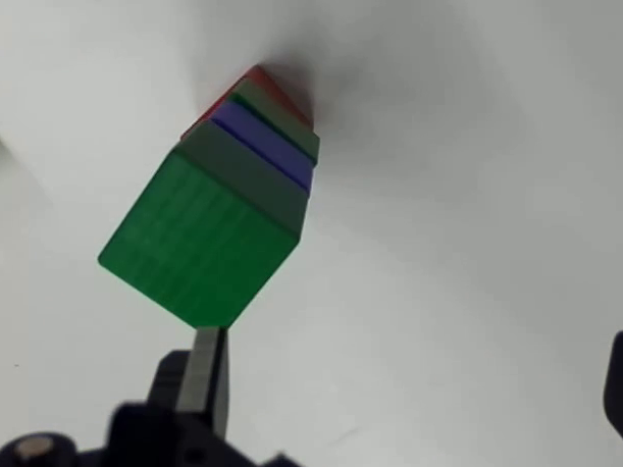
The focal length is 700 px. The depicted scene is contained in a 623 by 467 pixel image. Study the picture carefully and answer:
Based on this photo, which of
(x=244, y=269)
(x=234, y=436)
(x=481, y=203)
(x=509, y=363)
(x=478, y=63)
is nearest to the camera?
(x=244, y=269)

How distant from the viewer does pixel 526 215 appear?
427 mm

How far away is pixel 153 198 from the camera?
217 mm

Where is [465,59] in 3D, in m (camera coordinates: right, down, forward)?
(0.085, -0.096, 0.396)

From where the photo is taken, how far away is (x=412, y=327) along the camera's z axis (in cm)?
45.7

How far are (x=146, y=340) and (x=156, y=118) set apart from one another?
6.01 inches

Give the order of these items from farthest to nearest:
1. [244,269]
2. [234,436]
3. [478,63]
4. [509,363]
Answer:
1. [234,436]
2. [509,363]
3. [478,63]
4. [244,269]

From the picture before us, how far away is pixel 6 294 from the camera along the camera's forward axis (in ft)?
1.514

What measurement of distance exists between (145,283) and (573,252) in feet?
0.974

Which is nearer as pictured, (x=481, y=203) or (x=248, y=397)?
(x=481, y=203)

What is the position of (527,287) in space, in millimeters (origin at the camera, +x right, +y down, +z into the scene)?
(135, 34, 443)

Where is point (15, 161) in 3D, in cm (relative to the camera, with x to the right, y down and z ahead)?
(-18.4, -4.5, 42.8)

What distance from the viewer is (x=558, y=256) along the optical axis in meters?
0.435

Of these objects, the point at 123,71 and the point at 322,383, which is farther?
the point at 322,383

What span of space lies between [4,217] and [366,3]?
260mm

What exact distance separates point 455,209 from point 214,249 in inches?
9.34

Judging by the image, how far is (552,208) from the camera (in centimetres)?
42.4

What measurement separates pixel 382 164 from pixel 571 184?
0.111 meters

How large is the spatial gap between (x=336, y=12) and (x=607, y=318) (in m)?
0.253

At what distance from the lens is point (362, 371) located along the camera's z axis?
0.471 m

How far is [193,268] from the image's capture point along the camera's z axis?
225 mm

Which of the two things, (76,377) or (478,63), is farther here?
(76,377)

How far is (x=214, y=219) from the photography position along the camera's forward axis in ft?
0.716
